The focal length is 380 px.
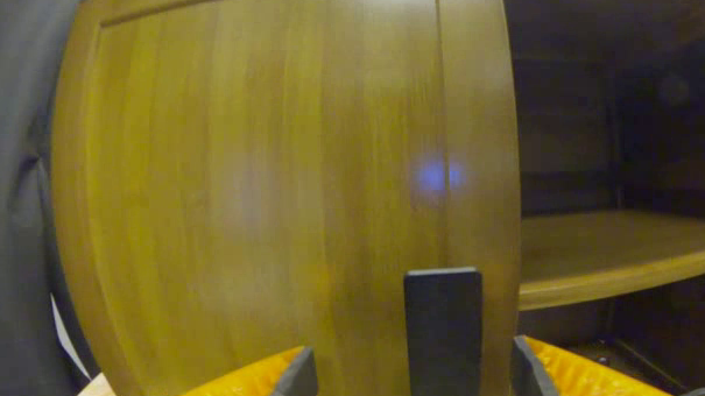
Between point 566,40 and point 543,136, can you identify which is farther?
point 543,136

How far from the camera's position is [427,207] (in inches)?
7.06

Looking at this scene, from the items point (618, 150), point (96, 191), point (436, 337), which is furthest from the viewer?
point (618, 150)

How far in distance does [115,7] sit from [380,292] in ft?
0.869

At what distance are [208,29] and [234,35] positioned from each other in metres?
0.019

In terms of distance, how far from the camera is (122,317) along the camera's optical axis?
0.206 metres

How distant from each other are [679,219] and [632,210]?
13.0 cm

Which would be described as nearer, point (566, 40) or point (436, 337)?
point (436, 337)

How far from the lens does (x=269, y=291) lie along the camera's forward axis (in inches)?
7.55

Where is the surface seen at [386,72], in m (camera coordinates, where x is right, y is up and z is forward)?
(0.016, 0.070, 0.175)

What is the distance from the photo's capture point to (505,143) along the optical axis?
0.561 feet

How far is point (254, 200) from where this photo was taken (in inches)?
7.36

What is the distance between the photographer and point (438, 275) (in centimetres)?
15.1

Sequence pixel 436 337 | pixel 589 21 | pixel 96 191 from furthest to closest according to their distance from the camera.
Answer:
pixel 589 21 → pixel 96 191 → pixel 436 337

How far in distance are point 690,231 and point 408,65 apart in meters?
0.317

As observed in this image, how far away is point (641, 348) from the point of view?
1.339 ft

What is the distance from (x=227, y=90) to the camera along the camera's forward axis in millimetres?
182

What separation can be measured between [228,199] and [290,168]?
0.128ft

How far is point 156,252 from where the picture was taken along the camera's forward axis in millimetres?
196

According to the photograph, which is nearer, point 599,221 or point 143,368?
point 143,368

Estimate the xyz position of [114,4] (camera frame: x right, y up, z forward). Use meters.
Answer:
(-0.171, 0.141, 0.184)

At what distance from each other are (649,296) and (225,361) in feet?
1.810

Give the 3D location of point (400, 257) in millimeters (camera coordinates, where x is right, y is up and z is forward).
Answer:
(23, -34, 183)
